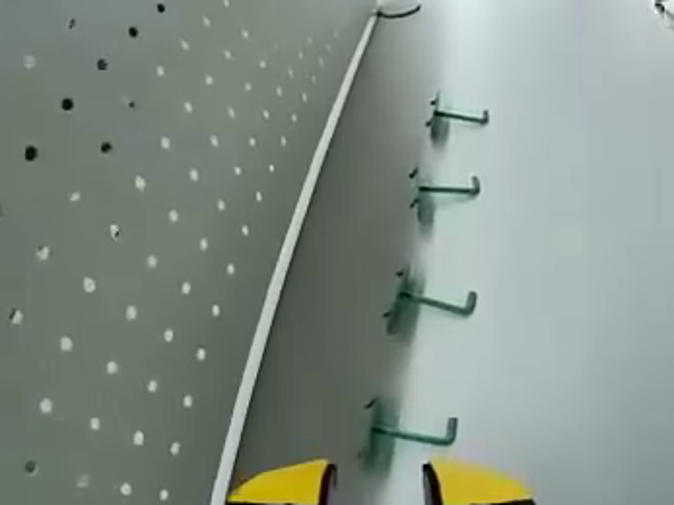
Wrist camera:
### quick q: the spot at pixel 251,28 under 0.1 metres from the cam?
no

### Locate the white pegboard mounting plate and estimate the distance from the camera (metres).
37,185, 0.121 metres

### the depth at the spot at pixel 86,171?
around 0.141 metres

